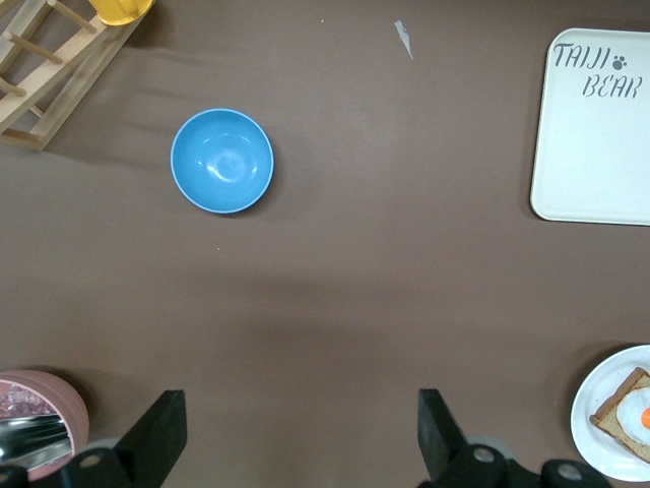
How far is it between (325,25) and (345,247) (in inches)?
12.13

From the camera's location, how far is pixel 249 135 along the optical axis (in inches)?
20.90

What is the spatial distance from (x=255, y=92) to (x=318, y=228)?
8.26 inches

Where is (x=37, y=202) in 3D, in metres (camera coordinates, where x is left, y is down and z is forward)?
(0.422, -0.066, 0.565)

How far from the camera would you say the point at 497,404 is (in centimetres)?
61.5

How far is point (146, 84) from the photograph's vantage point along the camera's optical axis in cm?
54.5

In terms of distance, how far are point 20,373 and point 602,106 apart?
90.3 cm

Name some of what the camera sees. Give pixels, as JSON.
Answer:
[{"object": "pink bowl", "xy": [46, 402]}]

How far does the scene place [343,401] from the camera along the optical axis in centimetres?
61.1

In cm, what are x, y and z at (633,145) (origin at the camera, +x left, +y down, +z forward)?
(-43.8, -14.7, 56.0)

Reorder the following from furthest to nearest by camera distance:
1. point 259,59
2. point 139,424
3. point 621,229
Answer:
point 621,229 → point 259,59 → point 139,424

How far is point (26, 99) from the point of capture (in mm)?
467

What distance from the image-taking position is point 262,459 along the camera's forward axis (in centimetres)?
62.3

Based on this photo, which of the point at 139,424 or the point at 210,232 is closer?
the point at 139,424

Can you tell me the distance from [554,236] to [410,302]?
0.233 metres

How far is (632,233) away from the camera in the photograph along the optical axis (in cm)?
58.1

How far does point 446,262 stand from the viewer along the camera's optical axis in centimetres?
58.4

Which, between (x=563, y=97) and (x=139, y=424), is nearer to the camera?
(x=139, y=424)
